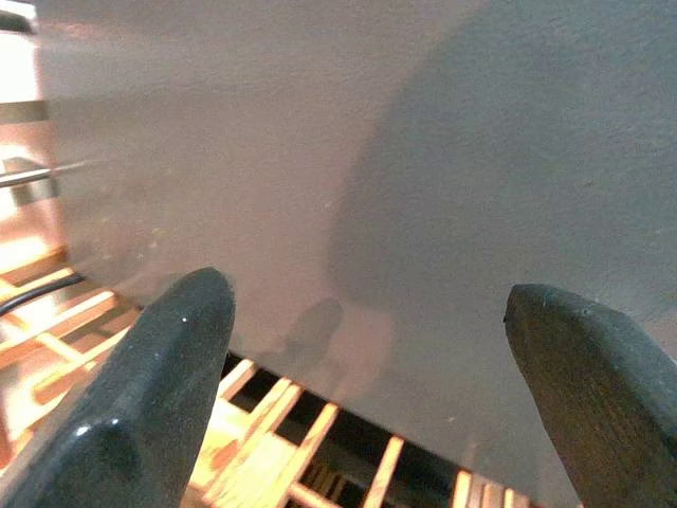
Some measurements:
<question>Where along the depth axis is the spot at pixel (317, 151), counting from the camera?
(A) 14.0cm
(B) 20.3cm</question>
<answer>B</answer>
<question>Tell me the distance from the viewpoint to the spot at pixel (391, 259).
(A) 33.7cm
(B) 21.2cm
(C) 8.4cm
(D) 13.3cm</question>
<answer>B</answer>
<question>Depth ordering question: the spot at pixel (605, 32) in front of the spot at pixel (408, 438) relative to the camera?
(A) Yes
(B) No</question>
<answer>A</answer>
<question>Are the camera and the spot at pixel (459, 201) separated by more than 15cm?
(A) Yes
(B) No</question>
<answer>A</answer>
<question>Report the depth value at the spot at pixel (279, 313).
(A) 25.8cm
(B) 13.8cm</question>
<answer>A</answer>
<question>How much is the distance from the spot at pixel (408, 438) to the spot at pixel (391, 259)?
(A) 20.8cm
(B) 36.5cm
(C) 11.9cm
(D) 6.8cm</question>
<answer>C</answer>
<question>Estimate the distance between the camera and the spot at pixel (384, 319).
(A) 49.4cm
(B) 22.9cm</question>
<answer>B</answer>
